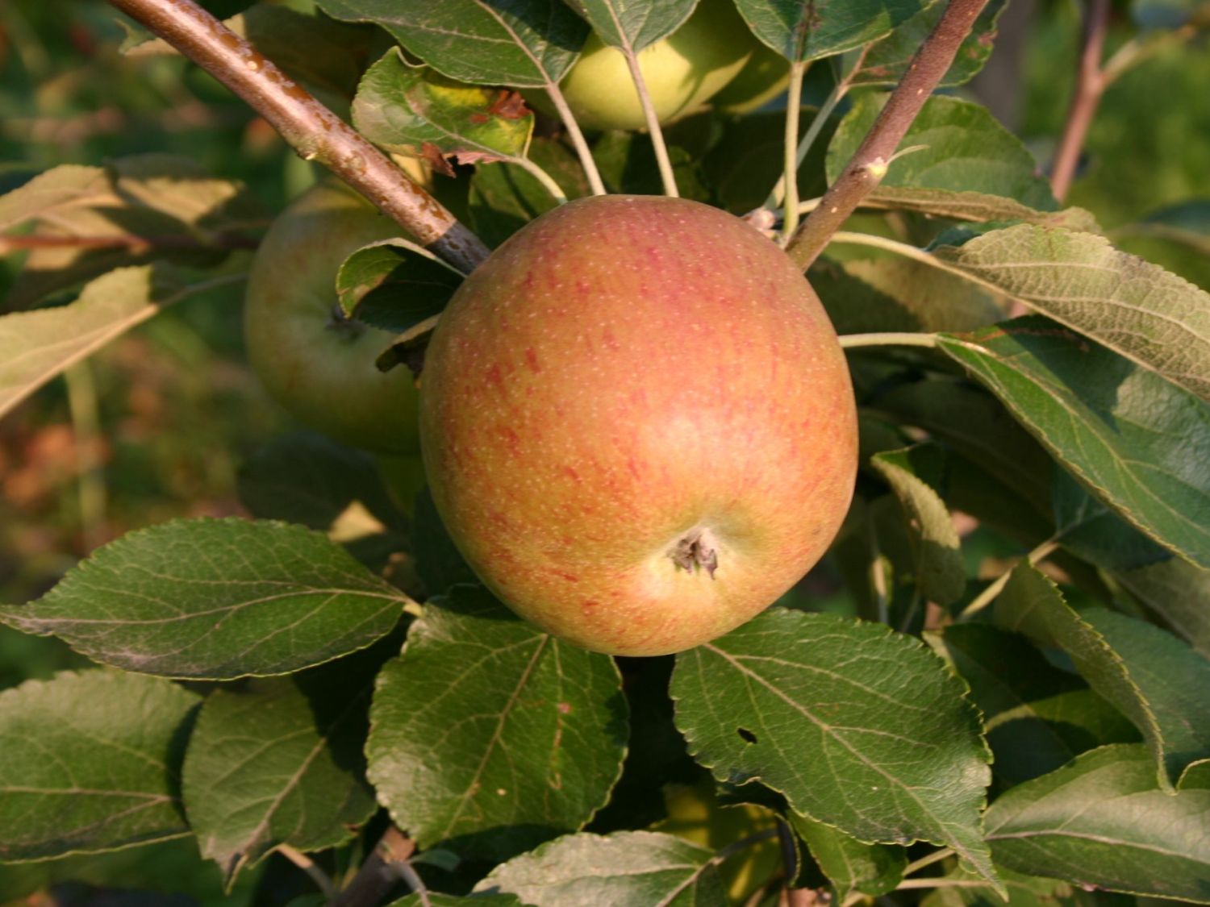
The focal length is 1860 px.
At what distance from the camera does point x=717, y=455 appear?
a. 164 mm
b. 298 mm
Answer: b.
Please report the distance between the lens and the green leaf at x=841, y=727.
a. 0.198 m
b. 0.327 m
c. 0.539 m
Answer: b.
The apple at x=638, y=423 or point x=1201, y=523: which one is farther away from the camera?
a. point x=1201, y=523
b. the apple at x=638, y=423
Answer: a.
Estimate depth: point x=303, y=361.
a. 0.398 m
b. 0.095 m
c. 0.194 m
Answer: a.
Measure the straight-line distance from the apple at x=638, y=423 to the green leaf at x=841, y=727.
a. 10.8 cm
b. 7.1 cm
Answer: b.
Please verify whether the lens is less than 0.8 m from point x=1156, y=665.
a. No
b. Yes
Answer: b.
